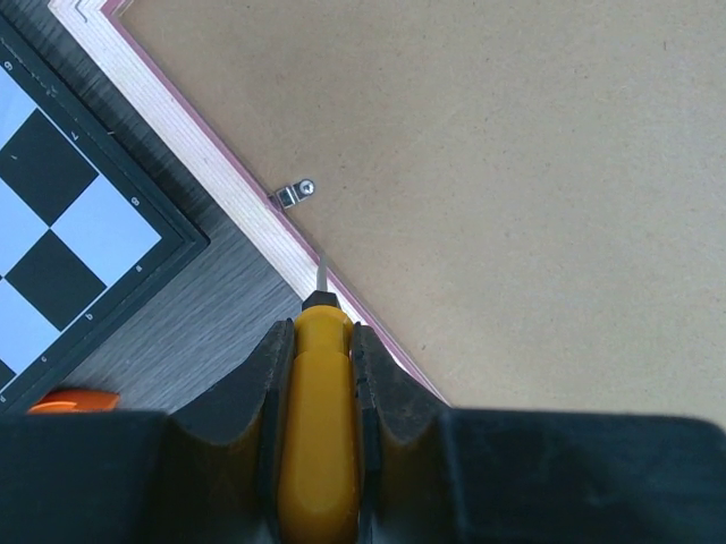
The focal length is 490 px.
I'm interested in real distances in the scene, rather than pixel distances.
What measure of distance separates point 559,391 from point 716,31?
15.1 cm

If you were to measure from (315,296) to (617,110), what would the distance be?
0.14 m

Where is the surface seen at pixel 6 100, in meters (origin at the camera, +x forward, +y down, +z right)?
(0.187, -0.069, -0.144)

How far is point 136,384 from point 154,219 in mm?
99

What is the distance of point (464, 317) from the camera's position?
0.717ft

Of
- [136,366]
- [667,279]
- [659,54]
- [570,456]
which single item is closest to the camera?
[570,456]

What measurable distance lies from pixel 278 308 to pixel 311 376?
0.14 m

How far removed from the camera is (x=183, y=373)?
0.797 feet

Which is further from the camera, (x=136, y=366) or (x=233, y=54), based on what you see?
(x=136, y=366)

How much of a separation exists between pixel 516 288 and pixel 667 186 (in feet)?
0.22

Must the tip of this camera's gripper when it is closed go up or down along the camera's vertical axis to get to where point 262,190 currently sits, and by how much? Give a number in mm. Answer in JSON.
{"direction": "up", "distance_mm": 53}

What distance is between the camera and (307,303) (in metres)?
0.14

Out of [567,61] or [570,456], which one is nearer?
[570,456]

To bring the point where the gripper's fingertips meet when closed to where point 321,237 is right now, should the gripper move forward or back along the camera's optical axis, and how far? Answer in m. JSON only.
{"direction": "forward", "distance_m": 0.061}

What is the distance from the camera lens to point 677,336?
215mm

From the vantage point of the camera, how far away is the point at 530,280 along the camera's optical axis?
21.2 centimetres

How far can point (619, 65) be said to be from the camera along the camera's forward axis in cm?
18.6

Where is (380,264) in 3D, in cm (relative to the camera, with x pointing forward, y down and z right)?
(21.3, -0.3, 0.7)

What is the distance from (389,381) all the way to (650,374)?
17.6 centimetres

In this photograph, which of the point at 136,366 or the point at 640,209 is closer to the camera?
the point at 640,209

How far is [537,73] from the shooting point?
0.616 ft

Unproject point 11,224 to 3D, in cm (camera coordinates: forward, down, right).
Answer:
(20.2, -2.1, -15.3)

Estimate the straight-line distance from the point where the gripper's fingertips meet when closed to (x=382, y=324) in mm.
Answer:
76

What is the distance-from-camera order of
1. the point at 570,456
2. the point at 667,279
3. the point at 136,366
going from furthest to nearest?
the point at 136,366 > the point at 667,279 > the point at 570,456

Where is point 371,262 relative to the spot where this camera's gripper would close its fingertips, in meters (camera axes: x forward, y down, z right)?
(0.064, -0.023, 0.016)

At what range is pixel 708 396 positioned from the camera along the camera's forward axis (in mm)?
222

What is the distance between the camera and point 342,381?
9.6cm
